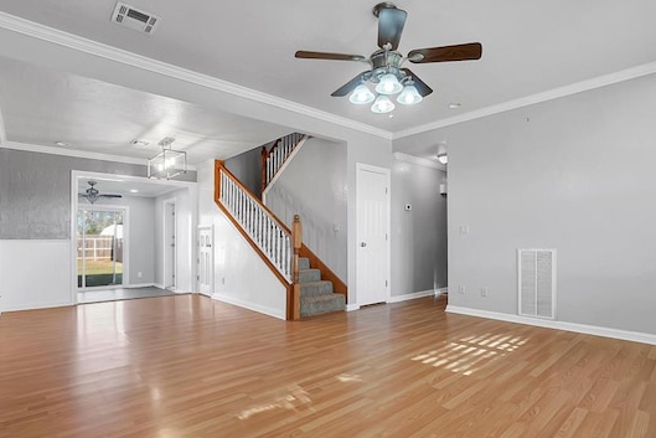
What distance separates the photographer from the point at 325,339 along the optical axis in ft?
12.7

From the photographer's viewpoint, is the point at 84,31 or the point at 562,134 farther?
the point at 562,134

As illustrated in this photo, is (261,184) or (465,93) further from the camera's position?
(261,184)

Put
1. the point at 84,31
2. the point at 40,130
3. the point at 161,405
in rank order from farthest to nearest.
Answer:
the point at 40,130 → the point at 84,31 → the point at 161,405

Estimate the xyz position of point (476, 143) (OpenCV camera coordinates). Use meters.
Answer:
(2.14, -1.07, 5.05)

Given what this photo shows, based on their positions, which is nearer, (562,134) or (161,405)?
(161,405)

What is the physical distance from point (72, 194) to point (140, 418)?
559 cm

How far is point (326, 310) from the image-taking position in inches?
206

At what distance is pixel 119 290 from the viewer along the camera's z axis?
28.1ft

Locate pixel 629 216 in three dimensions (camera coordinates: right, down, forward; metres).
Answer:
(3.26, -0.02, 3.68)

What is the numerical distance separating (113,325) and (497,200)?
5.41m

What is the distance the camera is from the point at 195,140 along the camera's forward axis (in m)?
5.75

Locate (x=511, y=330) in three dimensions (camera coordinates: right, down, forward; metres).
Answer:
(2.22, 1.35, 4.10)

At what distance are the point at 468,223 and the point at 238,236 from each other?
12.3 feet

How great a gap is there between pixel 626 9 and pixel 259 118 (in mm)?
3629

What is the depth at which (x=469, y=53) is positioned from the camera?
2543 millimetres

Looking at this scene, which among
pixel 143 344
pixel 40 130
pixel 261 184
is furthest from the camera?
pixel 261 184

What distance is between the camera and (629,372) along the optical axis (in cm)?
274

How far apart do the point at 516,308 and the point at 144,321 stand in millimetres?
5014

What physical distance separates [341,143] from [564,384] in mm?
4214

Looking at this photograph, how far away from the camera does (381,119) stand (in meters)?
5.37

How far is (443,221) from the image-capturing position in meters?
7.33

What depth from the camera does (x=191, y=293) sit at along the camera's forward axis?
7.55m
